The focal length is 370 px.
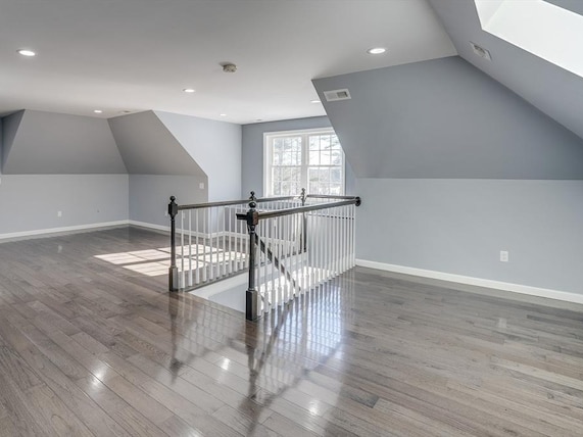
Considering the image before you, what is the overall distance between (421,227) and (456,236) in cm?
44

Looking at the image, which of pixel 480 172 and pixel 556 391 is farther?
pixel 480 172

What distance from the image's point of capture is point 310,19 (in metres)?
2.63

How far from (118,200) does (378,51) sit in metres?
7.62

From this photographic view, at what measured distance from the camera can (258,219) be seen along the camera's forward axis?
3.44m

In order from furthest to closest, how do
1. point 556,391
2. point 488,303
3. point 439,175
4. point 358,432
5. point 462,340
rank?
point 439,175 → point 488,303 → point 462,340 → point 556,391 → point 358,432

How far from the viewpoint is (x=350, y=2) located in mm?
2377

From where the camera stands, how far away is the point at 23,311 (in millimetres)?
3414

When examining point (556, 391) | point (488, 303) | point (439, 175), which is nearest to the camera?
point (556, 391)

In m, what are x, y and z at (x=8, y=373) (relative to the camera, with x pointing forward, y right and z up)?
(2.37, -1.86, -1.02)

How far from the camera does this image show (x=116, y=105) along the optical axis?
585cm

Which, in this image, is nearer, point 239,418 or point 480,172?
point 239,418

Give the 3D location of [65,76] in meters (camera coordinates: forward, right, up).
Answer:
(4.07, -2.53, 1.60)

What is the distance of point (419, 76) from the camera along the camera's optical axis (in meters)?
3.74

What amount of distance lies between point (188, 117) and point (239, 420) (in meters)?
6.05

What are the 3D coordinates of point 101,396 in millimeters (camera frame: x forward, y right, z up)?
(2146, -1120, -1049)

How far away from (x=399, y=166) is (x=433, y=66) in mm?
1481

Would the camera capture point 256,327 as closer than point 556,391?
No

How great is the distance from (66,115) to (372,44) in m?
6.07

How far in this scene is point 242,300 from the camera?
4.66 m

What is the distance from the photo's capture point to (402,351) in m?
2.82

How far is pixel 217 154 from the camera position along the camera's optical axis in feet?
25.0

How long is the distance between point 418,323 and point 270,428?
6.30 feet
